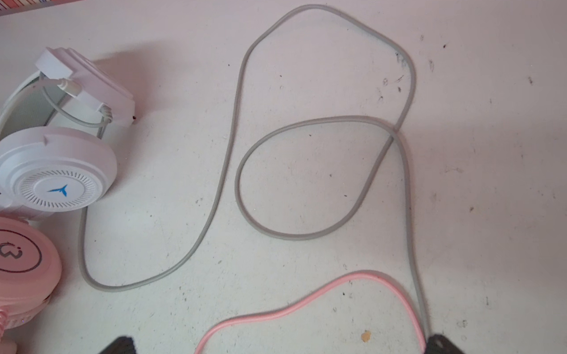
Point to the white headset, then give the depth in inches. If something is missing from the image, reply "absent".
<53, 175>, 10.6 inches
Find the depth of the spot at pixel <257, 193>.
I'd estimate 11.0 inches.
How far off is the spot at pixel <147, 57> from whoever took this picture?
Close to 15.6 inches.
